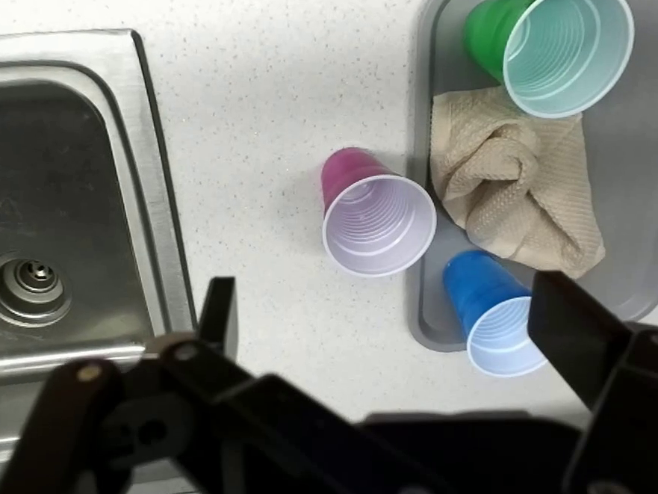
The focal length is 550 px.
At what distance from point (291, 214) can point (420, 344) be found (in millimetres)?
234

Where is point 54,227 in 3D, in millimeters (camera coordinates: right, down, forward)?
(-295, -21, 564)

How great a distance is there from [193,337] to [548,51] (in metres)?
0.430

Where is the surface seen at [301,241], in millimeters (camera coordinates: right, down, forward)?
(-29, -6, 569)

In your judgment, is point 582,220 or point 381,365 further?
point 381,365

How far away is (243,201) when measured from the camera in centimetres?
53.7

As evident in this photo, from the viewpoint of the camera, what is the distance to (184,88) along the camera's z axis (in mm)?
476

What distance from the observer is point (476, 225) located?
558 millimetres

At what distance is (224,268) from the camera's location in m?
0.571

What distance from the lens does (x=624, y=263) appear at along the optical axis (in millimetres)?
651

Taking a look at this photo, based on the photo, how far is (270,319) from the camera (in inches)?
24.02

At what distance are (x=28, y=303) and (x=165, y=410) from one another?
61.8cm

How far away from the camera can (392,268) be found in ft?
1.522

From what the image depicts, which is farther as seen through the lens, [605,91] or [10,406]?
[10,406]

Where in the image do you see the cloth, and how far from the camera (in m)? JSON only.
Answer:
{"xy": [516, 181], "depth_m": 0.490}

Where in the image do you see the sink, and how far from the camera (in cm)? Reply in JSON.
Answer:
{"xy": [109, 54], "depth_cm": 44.5}

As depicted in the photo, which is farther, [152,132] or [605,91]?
[152,132]

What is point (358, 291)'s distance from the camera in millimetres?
612

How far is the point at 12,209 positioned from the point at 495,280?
0.494 m
